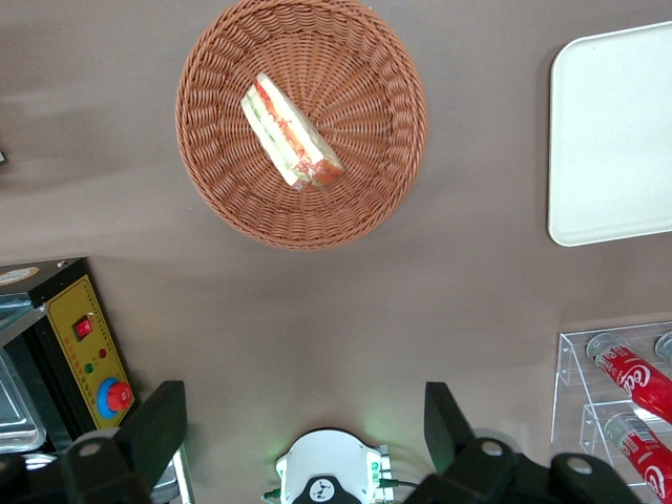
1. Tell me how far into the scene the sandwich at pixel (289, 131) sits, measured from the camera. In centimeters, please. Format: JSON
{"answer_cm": 43.5}
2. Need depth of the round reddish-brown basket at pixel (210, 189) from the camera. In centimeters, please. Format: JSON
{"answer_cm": 50.8}
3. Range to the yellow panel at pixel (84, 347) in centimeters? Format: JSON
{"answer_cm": 56.4}
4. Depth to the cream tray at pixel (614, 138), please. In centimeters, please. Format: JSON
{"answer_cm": 52.4}
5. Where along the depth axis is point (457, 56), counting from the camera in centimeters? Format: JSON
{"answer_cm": 49.2}
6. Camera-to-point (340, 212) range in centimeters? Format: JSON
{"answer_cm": 54.3}
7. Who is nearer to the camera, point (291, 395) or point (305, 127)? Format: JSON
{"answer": "point (305, 127)"}
